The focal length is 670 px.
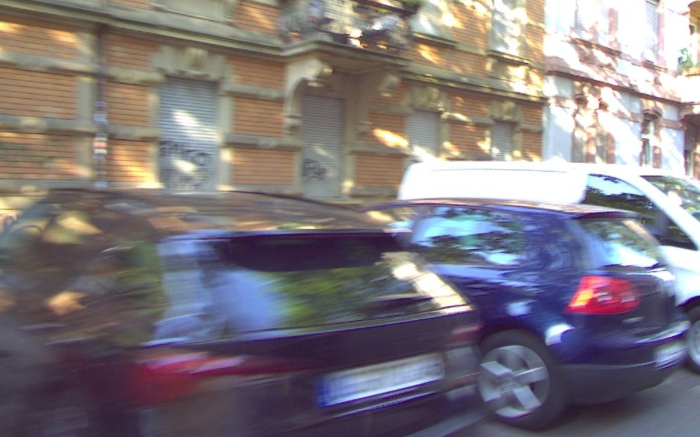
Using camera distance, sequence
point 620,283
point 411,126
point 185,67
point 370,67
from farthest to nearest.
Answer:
point 411,126
point 370,67
point 185,67
point 620,283

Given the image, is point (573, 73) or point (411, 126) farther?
point (573, 73)

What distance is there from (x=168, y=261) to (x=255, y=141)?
360 inches

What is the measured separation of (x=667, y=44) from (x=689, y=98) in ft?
6.40

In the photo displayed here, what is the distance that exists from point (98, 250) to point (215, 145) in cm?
852

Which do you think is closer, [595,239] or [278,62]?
[595,239]

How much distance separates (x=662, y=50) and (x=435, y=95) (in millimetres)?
11498

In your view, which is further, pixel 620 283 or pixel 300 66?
pixel 300 66

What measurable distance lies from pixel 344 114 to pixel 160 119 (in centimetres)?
386

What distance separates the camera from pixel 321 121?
12774mm

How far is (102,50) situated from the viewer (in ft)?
31.7

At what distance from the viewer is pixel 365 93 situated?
13.0 metres

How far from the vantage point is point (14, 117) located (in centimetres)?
884

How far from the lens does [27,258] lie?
3.45m

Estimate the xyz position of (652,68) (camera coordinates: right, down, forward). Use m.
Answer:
(9.58, -4.58, 21.23)

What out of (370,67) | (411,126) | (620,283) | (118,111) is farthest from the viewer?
(411,126)

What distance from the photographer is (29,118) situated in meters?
8.95

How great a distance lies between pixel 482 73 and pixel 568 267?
12.0 m

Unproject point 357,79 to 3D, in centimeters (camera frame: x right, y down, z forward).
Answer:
(15, -261, 1302)

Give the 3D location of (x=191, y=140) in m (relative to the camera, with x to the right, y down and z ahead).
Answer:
(-2.63, -1.24, 11.00)

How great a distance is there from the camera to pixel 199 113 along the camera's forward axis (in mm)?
11053

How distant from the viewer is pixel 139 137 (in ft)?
33.4

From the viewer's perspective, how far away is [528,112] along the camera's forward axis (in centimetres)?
1690
